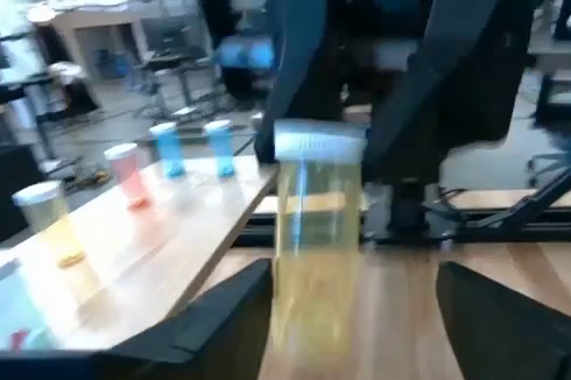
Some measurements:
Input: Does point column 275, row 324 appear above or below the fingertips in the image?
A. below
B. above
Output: A
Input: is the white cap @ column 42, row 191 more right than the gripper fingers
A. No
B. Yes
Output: A
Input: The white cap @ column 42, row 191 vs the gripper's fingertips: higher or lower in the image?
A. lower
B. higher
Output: B
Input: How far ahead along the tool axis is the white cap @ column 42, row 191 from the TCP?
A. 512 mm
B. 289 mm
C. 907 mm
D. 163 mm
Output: D
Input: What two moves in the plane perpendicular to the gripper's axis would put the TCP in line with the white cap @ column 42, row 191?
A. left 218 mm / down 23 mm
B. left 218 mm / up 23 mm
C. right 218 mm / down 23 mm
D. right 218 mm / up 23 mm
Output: A
